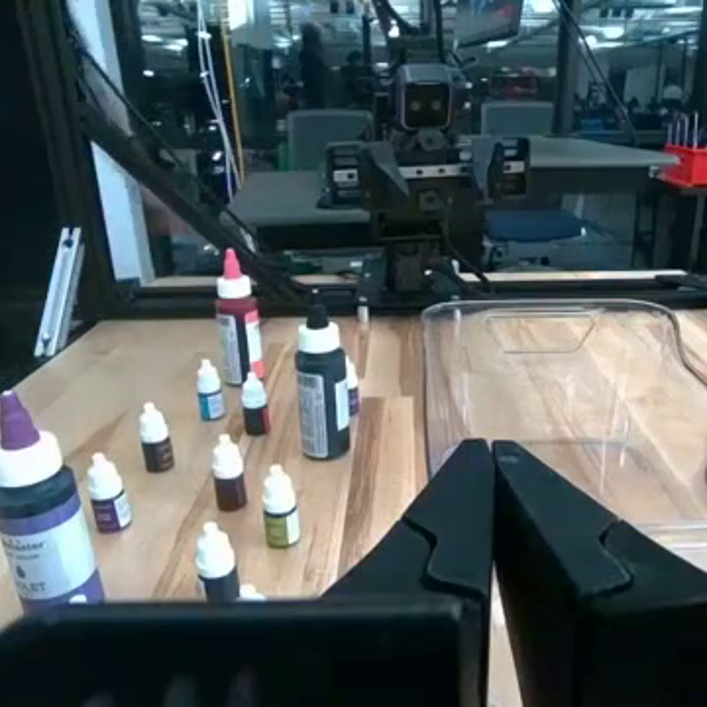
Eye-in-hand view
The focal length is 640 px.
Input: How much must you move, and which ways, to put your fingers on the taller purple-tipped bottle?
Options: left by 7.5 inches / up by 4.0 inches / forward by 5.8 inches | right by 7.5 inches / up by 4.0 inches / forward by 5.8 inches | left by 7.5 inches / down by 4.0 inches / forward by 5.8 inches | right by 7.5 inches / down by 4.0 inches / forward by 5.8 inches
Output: left by 7.5 inches / down by 4.0 inches / forward by 5.8 inches
